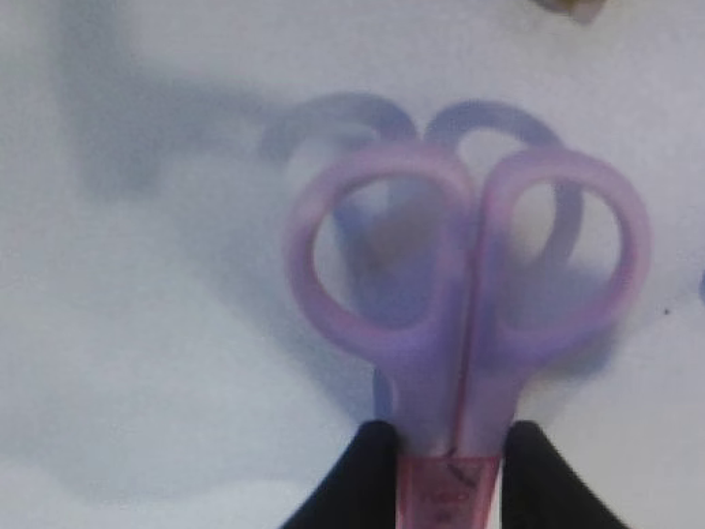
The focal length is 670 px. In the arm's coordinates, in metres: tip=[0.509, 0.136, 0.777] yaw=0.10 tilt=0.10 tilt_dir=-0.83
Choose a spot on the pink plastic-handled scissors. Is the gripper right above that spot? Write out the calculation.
Pink plastic-handled scissors: at (456, 366)
Going straight down, the gripper lands at: (449, 470)
Error right in the picture ≈ 0.001 m
Error up in the picture ≈ 0.019 m
Picture right, in the arm's axes = (cos(yaw), sin(yaw)) = (cos(0.10), sin(0.10)) = (0.995, 0.100)
Picture up, in the arm's axes = (-sin(yaw), cos(yaw)) = (-0.100, 0.995)
Move = error right × picture right + error up × picture up = 0.001 × (0.995, 0.100) + 0.019 × (-0.100, 0.995) = (-0.001, 0.019) m
New position = tip + move = (0.509, 0.136) + (-0.001, 0.019) = (0.508, 0.155) m
Length of the move = √((-0.001)² + 0.019²) = 0.019 m
Lined up (within 0.02 m)? 0.019 < 0.02, so yes
